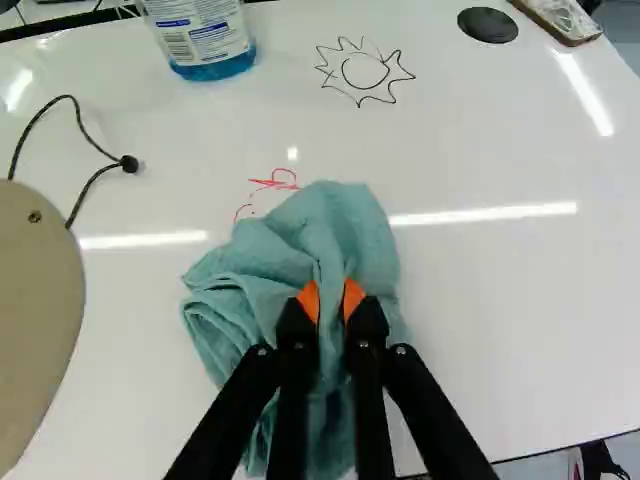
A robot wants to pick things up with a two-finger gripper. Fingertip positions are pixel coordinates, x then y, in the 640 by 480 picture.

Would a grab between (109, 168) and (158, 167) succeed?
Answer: Yes

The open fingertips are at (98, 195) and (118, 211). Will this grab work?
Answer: No

